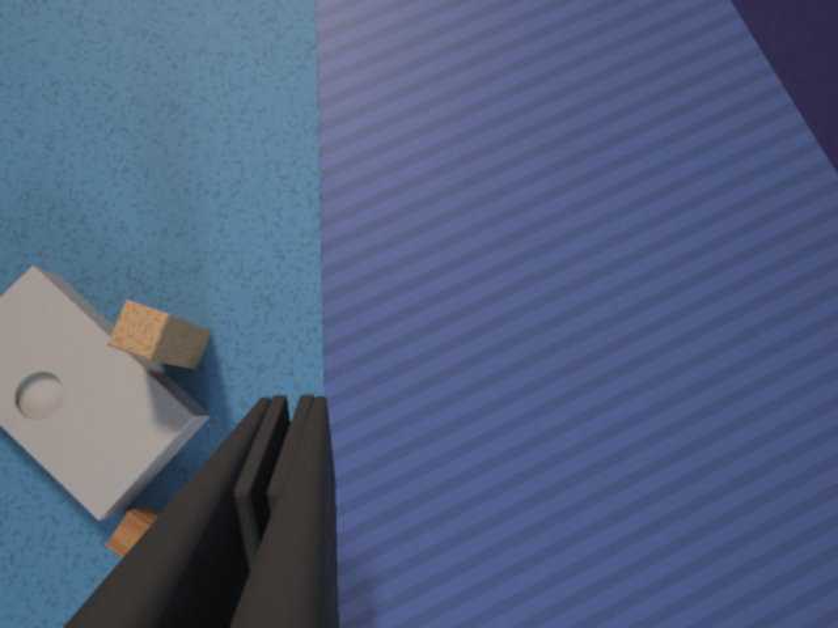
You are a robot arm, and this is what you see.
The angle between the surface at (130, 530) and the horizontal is 0°.
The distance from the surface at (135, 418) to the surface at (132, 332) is 0.047 m.
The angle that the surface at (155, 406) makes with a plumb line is 90°.
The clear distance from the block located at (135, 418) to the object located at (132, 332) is 0.004 m.
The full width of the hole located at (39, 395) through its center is 0.021 m.
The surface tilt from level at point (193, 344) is 90°.
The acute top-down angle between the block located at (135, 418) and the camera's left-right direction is 41°.
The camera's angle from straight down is 9°.
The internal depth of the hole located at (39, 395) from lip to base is 0.003 m.
